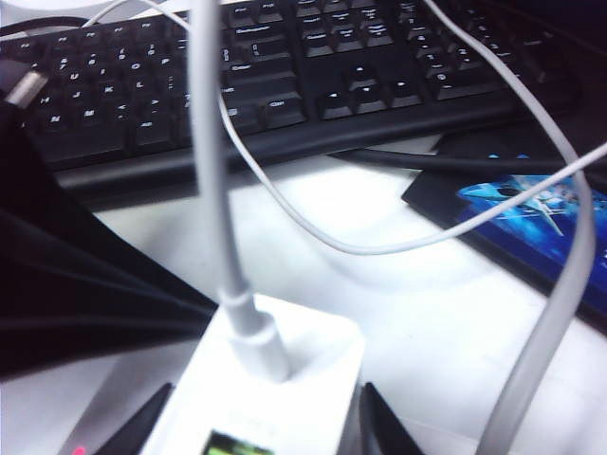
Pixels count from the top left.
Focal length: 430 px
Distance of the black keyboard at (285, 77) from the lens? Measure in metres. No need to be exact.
0.25 metres.
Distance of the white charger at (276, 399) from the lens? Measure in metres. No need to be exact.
0.08 metres.
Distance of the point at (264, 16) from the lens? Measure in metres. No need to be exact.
0.29 metres.
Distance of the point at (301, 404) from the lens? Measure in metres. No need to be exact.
0.08 metres.
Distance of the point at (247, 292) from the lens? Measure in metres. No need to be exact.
0.07 metres.
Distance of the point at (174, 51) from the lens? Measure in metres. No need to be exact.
0.27 metres.
